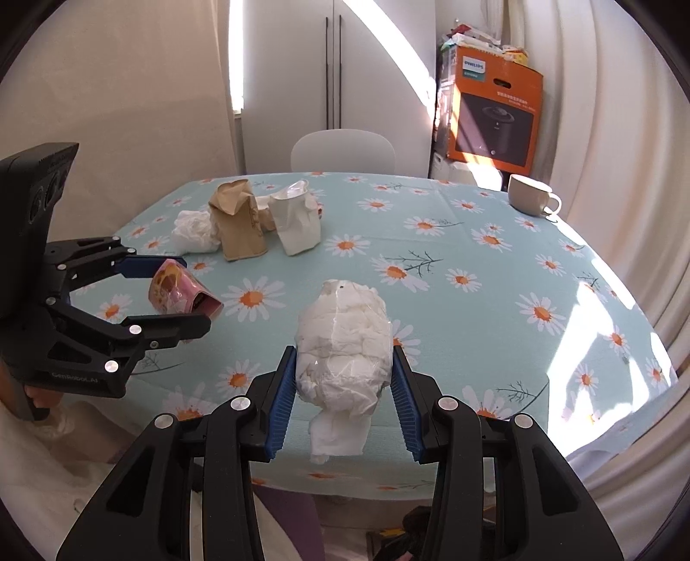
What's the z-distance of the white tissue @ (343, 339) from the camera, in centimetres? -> 11 centimetres
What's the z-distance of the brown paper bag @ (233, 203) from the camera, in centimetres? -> 27 centimetres
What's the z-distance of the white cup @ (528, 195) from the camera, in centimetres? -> 42 centimetres
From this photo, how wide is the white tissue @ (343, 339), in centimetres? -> 4 centimetres
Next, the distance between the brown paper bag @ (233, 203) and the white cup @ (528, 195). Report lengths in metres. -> 0.54 metres
